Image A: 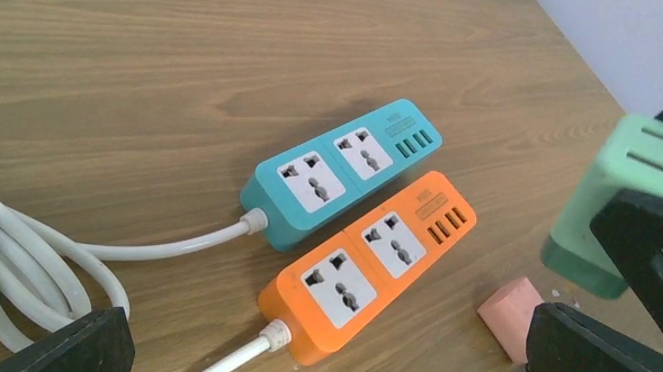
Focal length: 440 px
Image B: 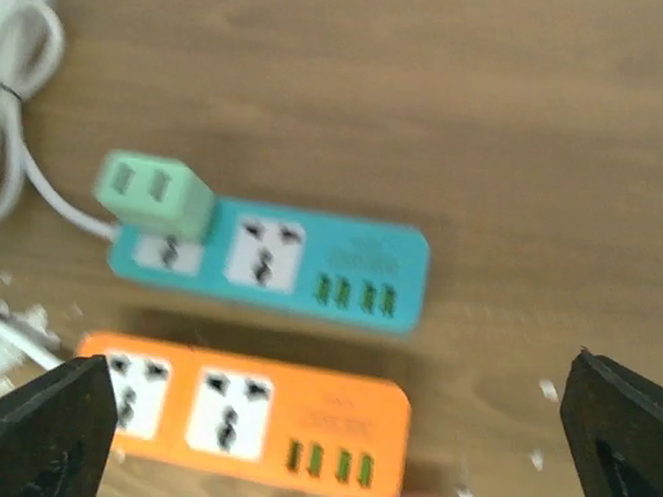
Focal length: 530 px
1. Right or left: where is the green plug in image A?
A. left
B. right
B
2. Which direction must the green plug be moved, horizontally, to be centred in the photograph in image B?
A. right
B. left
A
